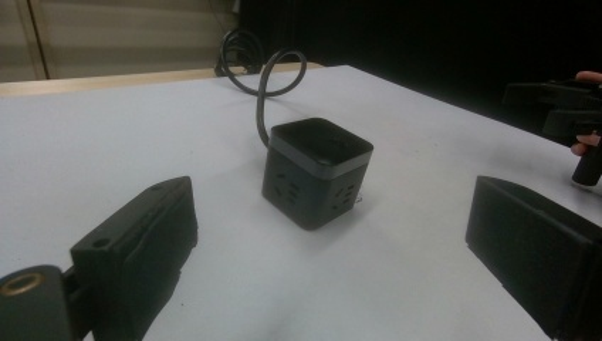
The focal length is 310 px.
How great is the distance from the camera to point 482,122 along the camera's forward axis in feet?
1.731

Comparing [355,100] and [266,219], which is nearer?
[266,219]

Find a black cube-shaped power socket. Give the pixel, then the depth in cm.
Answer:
(315, 171), 19.6 cm

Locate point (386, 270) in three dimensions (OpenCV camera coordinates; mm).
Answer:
(57, 66, 204)

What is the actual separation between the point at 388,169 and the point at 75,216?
0.269 m

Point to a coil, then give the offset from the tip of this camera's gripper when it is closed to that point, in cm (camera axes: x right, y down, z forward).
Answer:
(244,57), offset (-10.9, -20.7, 42.9)

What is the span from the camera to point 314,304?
0.564 ft

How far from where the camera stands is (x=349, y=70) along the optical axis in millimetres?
663

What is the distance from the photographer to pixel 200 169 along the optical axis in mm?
259

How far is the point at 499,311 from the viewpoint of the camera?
194mm

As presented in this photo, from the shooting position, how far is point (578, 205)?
34.0cm

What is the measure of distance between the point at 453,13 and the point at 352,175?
62.7cm

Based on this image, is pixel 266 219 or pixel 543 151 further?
pixel 543 151

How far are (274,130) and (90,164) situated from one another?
0.147 meters

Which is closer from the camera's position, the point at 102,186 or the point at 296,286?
the point at 296,286

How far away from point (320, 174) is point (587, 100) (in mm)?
341

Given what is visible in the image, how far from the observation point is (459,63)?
0.669 meters

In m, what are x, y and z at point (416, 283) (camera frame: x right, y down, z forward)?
(0.075, 0.073, 0.200)

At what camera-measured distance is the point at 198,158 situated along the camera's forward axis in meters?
0.273
